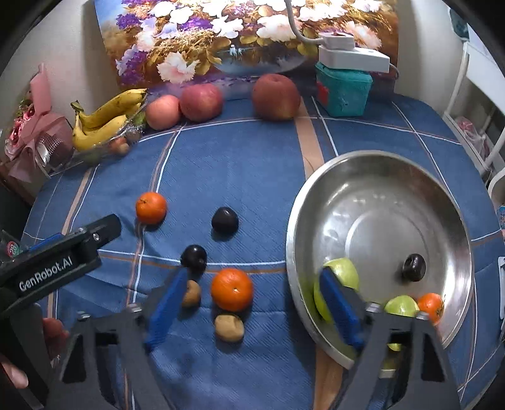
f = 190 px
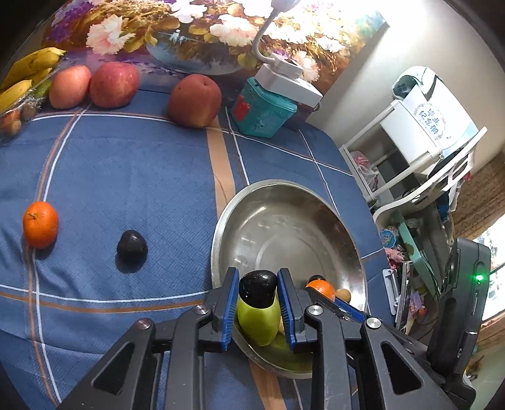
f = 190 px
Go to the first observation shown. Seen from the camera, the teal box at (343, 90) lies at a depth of 22.6 centimetres.
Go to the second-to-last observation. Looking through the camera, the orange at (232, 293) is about 14.6 centimetres away.
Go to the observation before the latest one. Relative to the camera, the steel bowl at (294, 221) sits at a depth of 16.3 centimetres.
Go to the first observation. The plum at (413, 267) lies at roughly 13.4 centimetres from the camera.
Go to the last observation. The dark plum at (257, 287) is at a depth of 11.4 centimetres.
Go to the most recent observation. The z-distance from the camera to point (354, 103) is 44.8 centimetres.
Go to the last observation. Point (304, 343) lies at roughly 6.2 centimetres from the camera.
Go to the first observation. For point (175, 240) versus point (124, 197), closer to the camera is point (175, 240).
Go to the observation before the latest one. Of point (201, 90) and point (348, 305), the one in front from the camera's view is point (348, 305).
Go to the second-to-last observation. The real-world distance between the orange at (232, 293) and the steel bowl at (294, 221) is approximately 7.9 centimetres.
